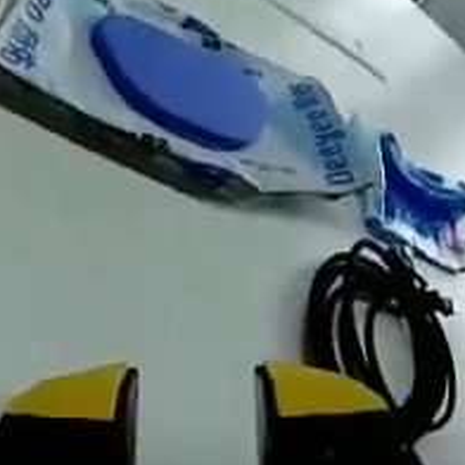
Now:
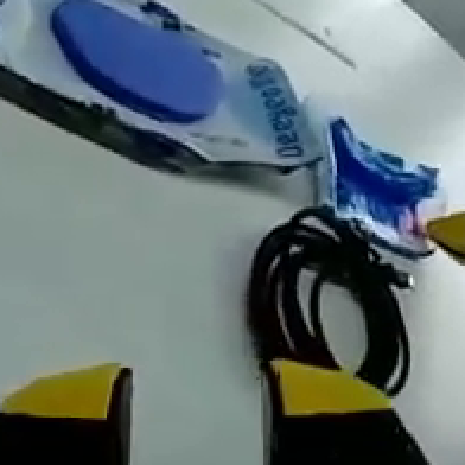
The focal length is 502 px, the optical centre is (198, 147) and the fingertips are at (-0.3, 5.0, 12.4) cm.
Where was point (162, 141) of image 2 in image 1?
[215, 172]
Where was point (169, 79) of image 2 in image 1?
[215, 102]
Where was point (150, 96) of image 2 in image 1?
[197, 121]
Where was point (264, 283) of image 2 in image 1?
[320, 315]
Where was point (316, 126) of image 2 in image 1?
[366, 150]
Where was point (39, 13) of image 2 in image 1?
[78, 31]
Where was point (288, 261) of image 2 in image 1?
[343, 294]
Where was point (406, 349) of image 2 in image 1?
[452, 380]
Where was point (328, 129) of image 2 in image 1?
[378, 148]
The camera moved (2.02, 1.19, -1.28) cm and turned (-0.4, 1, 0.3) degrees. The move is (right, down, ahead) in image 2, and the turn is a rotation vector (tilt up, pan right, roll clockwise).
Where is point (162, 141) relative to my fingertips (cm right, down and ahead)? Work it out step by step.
Same point in image 1: (215, 172)
Lens distortion: small
Corrected for the turn = (215, 172) rotated by (0.4, -1, -0.3) degrees = (206, 168)
Shift in x = 206 - 162 = 44 px
Pixels from centre = 206 - 198 = 8 px
Depth = (focal length × move right - pixels from centre × move ahead) / shift = (502 × 2.02 - 8 × (-1.28)) / 44 = (1014.04 - (-10.24)) / 44 = 1024.28 / 44 = 23.3 cm
Right of the camera = (x - centre x) × depth / focal length = (162 - 198) × 23.3 / 502 = -1.7 cm
Down from the camera = (y - centre y) × depth / focal length = (141 - 147) × 23.3 / 502 = -0.3 cm
Offset = (right, down, depth) - fingertips = (-1.7, -0.3, 23.3) - (-0.3, 5.0, 12.4) = (-1.4, -5.3, 10.9) cm
Between the fingers? no
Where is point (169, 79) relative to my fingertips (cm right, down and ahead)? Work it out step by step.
Same point in image 1: (215, 102)
Lens distortion: small
Corrected for the turn = (215, 102) rotated by (0.4, -1, -0.3) degrees = (206, 98)
Shift in x = 206 - 169 = 37 px
Pixels from centre = 206 - 198 = 8 px
Depth = (focal length × move right - pixels from centre × move ahead) / shift = (502 × 2.02 - 8 × (-1.28)) / 37 = (1014.04 - (-10.24)) / 37 = 1024.28 / 37 = 27.7 cm
Right of the camera = (x - centre x) × depth / focal length = (169 - 198) × 27.7 / 502 = -1.6 cm
Down from the camera = (y - centre y) × depth / focal length = (79 - 147) × 27.7 / 502 = -3.8 cm
Offset = (right, down, depth) - fingertips = (-1.6, -3.8, 27.7) - (-0.3, 5.0, 12.4) = (-1.3, -8.8, 15.3) cm
Between the fingers? no
